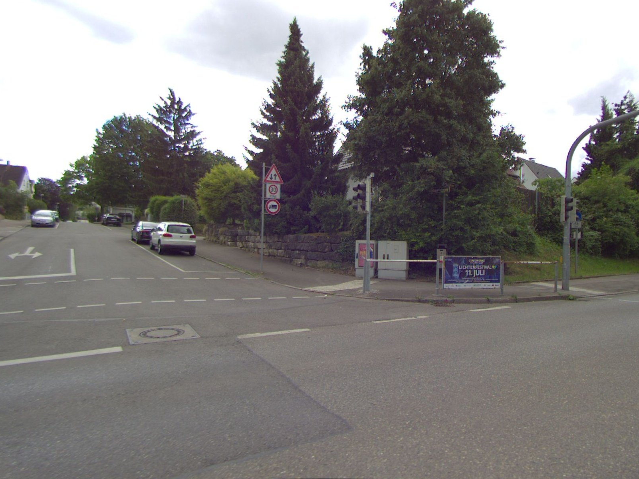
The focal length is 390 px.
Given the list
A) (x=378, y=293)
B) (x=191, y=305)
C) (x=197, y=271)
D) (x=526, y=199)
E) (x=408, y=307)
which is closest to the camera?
(x=191, y=305)

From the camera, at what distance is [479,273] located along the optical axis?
37.4 feet

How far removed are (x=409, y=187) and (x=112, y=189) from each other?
67.8 metres

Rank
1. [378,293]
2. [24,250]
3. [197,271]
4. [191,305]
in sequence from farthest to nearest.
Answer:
1. [24,250]
2. [197,271]
3. [378,293]
4. [191,305]

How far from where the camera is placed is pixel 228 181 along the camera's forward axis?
1097 inches

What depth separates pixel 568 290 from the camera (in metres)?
12.4

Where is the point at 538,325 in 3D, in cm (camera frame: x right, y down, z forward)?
(405, 153, 716)

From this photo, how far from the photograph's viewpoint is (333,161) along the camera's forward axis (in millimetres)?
22865

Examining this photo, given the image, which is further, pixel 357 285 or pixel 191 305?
pixel 357 285

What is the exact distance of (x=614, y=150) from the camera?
29.5 meters

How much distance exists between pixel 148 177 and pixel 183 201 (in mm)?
19943

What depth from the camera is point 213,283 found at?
1150 cm

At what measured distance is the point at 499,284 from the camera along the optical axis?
11.5 metres

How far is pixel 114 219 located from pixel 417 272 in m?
44.9

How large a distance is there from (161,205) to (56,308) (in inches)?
1439

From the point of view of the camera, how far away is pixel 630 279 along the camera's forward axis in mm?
16044

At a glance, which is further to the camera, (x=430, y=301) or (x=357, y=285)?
(x=357, y=285)

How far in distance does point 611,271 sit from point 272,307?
17.7 meters

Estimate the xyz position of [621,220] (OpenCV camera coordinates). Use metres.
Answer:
(16.70, -1.02, 21.44)

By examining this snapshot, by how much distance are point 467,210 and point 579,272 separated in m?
7.17

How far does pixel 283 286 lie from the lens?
39.4 ft

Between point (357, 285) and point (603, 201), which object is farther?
point (603, 201)

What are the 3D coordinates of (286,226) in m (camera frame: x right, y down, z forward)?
(-1.67, -0.62, 19.93)
